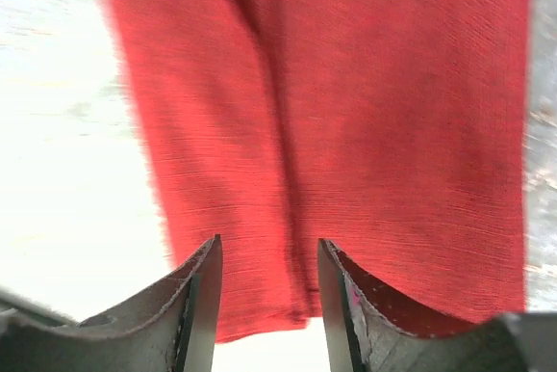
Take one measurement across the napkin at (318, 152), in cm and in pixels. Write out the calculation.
True size ≈ 17.3 cm
Endpoints: (147, 152), (521, 152)
Apparent size = 521 - 147 = 374 px
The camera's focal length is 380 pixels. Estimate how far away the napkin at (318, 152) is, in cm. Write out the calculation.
Depth = focal length × true size / apparent size = 380 × 17.3 / 374 = 17.6 cm
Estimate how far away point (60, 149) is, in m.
0.215
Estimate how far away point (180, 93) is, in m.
0.181
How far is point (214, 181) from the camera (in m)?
0.192
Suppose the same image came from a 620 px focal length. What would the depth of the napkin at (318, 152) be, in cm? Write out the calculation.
Depth = focal length × true size / apparent size = 620 × 17.3 / 374 = 28.7 cm
